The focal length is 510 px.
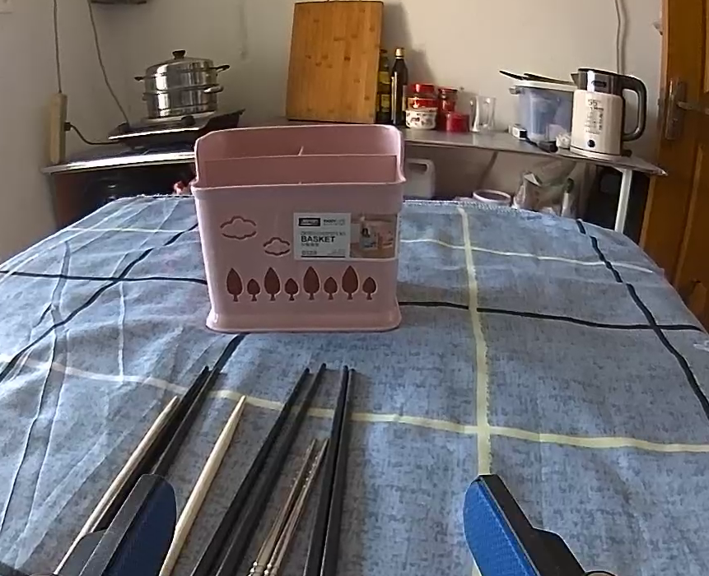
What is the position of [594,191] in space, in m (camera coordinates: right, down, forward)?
(0.797, -0.340, 1.541)

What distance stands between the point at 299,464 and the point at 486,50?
161.5 cm

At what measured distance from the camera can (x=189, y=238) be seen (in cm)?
55.7

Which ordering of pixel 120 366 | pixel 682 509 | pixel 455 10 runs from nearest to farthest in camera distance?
pixel 682 509 → pixel 120 366 → pixel 455 10

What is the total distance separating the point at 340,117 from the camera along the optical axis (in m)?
1.606

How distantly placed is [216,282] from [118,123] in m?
1.680

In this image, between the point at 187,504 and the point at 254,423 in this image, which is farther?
the point at 254,423

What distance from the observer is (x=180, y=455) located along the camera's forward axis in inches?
9.38

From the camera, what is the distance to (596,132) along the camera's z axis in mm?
1151

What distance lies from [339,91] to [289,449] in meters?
1.521

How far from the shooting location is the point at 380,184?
0.327 meters

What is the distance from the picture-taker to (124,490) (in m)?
0.212

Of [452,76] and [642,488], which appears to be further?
[452,76]

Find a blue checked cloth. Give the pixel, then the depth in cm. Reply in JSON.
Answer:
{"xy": [607, 462], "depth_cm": 23.4}

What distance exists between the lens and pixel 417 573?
7.00 inches

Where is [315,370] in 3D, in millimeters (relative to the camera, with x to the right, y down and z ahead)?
(-24, 52, 314)

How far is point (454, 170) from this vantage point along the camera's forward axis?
1.657 metres

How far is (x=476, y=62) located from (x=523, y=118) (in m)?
0.256

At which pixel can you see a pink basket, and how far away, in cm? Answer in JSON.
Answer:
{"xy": [300, 239], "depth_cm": 34.1}
